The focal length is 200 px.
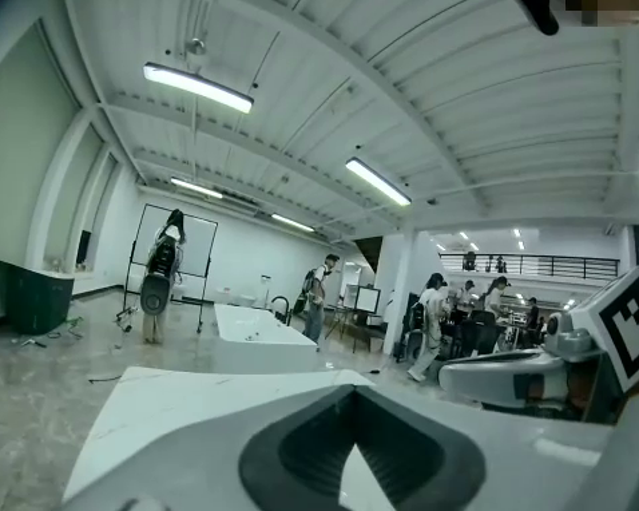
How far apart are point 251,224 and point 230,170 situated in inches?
59.36

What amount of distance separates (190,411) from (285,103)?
109.10 inches

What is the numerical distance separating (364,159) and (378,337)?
339.1cm

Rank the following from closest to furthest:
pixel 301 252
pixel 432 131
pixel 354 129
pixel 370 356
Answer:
pixel 432 131
pixel 354 129
pixel 370 356
pixel 301 252

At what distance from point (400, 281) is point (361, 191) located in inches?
76.43

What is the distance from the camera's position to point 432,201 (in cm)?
266.5

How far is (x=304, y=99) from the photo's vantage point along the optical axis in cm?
203.5

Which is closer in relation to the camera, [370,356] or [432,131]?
[432,131]

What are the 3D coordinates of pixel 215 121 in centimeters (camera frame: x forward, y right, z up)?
(259.6, -151.5, 193.9)

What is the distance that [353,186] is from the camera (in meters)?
3.650

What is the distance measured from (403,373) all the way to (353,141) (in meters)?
3.467

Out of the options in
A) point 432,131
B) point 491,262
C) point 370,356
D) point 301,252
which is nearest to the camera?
point 432,131

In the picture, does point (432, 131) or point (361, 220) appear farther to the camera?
point (361, 220)

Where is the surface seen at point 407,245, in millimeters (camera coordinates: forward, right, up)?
(3926, 1793, 240)

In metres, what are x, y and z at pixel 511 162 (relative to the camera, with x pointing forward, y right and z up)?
(1.709, 2.219, 1.228)

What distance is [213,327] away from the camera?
3.295 meters

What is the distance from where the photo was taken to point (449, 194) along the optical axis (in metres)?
2.822

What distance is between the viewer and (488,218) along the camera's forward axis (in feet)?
8.471

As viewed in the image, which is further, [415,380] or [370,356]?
[370,356]

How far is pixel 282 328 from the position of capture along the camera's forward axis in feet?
6.910

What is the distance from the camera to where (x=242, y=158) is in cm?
350.0

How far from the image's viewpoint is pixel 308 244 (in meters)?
5.730

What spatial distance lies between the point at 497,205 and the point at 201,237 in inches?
189.97
